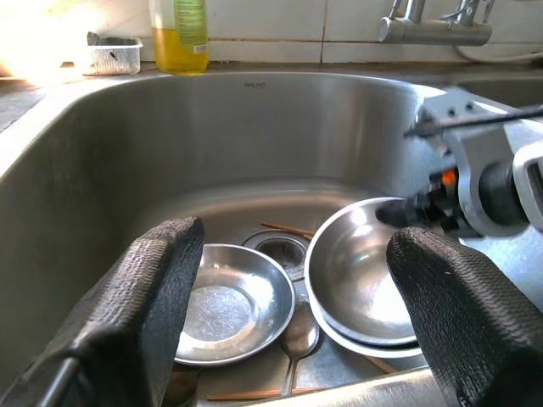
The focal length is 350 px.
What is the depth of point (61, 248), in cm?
24.0
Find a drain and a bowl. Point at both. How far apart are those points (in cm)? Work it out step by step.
Drain: at (285, 248), depth ≈ 48.4 cm
Bowl: at (349, 283), depth ≈ 35.8 cm
Difference across the image ≈ 6.6 cm
Depth difference = 48.4 − 35.8 = 12.6 cm
Total distance = √(difference across the image² + depth difference²) = √(6.6² + 12.6²) = 14.2 cm
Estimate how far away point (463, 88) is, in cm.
51.1
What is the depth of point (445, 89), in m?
0.451
